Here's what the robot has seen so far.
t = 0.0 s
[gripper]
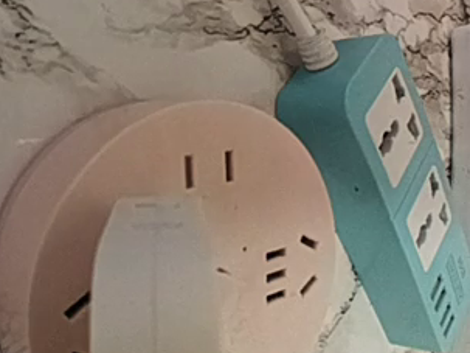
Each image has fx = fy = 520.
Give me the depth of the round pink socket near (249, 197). 0.134 meters
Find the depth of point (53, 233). 0.100 meters
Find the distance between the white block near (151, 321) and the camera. 0.062 meters
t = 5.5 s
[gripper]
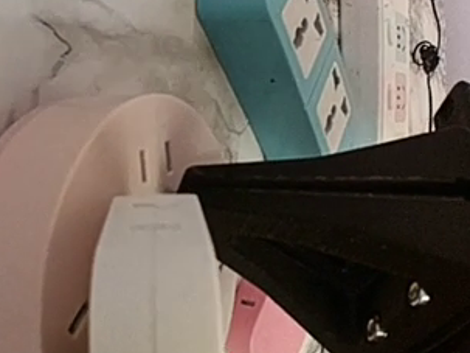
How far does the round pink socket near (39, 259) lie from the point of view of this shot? 0.092 meters
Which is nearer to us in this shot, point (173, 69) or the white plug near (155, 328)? the white plug near (155, 328)
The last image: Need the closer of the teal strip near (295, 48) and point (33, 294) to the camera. point (33, 294)
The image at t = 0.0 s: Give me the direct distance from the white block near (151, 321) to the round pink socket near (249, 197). 0.074 meters
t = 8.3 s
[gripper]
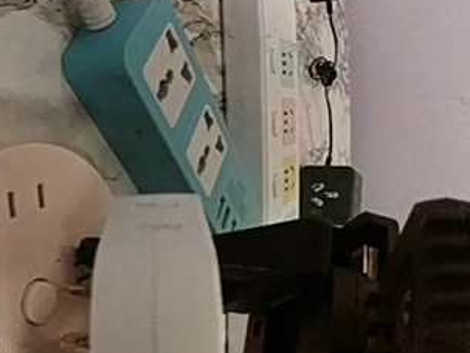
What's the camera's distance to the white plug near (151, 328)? 0.061 meters
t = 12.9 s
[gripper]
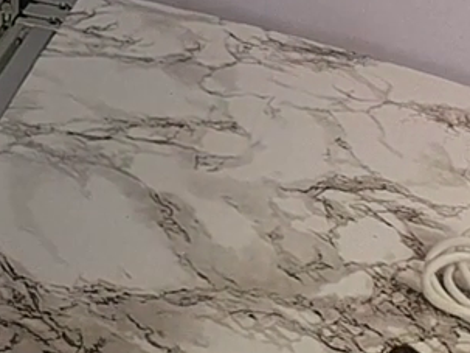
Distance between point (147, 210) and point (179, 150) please 0.060 meters
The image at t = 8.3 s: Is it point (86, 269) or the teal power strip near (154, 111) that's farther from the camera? the teal power strip near (154, 111)
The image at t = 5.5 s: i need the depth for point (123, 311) 0.062 meters
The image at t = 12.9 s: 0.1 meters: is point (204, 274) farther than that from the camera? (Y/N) Y
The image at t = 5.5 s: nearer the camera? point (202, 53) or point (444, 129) point (444, 129)
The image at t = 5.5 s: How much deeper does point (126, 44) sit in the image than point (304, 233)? 0.043 meters
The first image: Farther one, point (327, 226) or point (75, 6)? point (327, 226)
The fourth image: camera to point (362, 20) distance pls 0.508 meters
